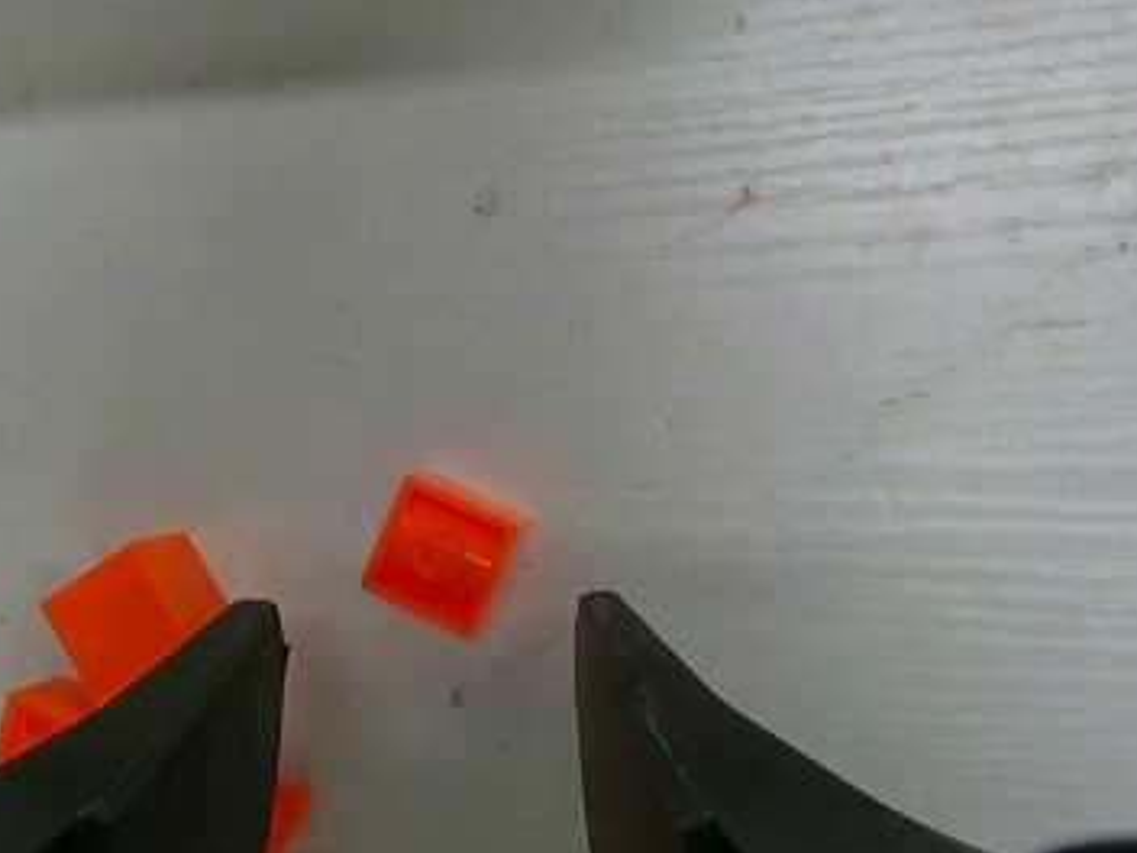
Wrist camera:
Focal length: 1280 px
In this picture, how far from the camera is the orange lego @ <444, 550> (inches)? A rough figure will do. 6
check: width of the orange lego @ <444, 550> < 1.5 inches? Yes
